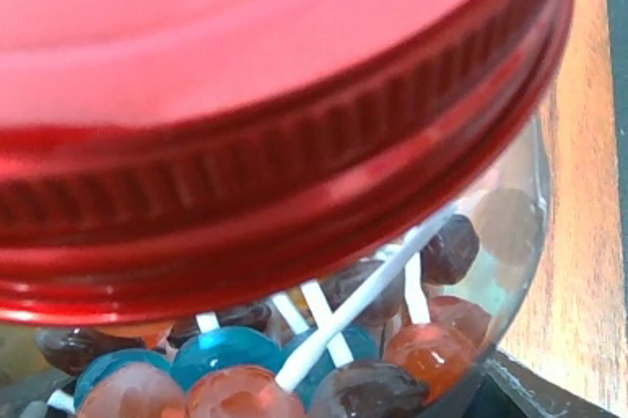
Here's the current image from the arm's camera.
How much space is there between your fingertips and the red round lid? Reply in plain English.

Distance from the fingertips to the red round lid: 113 millimeters.

